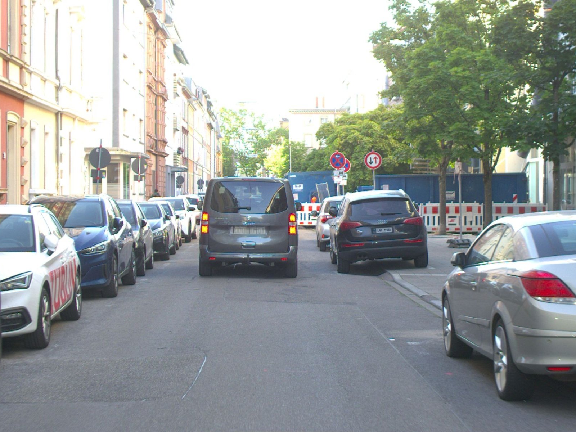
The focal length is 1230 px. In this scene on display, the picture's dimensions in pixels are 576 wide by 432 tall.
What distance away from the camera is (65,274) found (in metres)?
13.3

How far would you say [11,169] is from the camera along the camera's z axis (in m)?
31.7

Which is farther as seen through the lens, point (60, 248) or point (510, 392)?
point (60, 248)

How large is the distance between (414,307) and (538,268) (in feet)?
28.6

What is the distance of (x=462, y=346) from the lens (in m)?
11.7

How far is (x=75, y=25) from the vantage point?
40781 millimetres

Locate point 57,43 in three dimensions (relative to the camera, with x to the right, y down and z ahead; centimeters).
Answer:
(-736, -547, 3926)

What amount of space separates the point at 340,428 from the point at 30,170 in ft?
88.9

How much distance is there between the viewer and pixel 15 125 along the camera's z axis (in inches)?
1265

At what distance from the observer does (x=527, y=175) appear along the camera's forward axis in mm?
42645

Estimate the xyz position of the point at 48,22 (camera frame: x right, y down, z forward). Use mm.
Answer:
(-7224, -5817, 37166)

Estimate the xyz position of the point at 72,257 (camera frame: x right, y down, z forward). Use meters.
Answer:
(-2.45, 0.47, 14.01)

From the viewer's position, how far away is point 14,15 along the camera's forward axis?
32108 millimetres

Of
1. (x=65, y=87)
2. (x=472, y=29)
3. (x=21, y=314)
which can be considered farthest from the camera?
(x=65, y=87)

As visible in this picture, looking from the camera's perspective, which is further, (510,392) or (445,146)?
(445,146)

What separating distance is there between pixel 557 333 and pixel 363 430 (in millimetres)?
1548

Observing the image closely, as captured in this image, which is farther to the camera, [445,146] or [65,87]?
[65,87]

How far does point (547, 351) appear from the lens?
28.3 ft

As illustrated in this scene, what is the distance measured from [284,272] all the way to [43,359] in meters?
12.9

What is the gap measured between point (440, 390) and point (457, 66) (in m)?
22.9

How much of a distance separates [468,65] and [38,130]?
41.2 feet

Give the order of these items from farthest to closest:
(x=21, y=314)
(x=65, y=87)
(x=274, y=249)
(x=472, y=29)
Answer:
1. (x=65, y=87)
2. (x=472, y=29)
3. (x=274, y=249)
4. (x=21, y=314)

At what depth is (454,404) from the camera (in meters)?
9.18
